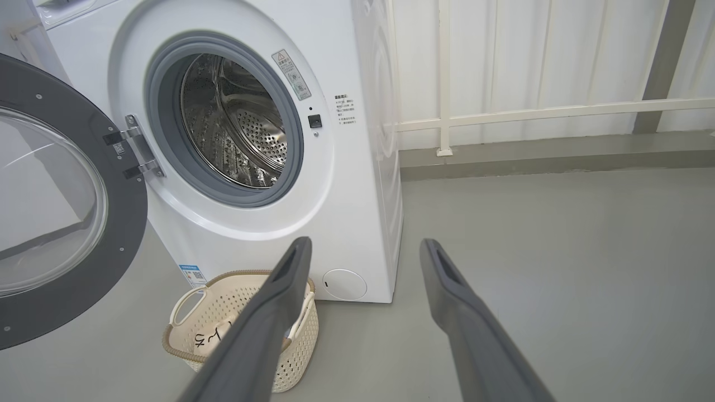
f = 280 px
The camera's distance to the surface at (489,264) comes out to 72.0 cm.
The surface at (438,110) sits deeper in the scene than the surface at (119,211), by 67.4 cm.
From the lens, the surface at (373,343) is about 58.2 cm away.
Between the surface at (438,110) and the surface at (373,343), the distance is 98.2 cm.
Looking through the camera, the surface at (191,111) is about 60.5 cm away.
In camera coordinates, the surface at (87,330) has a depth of 74.8 cm.
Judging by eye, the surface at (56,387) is 59.4 cm from the camera.
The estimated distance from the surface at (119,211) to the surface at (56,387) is 49.2 cm.
